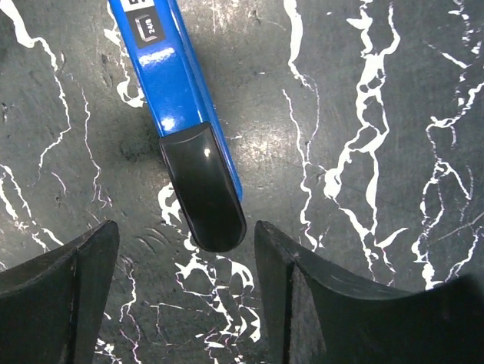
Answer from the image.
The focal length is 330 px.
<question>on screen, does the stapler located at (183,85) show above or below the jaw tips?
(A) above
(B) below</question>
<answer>(A) above</answer>
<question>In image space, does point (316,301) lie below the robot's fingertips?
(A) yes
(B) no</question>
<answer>(A) yes</answer>
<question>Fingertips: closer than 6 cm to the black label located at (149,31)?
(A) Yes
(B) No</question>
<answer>(B) No</answer>
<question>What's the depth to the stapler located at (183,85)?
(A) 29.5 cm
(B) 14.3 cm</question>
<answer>(B) 14.3 cm</answer>
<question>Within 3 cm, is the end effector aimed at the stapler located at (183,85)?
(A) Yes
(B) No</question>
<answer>(B) No</answer>
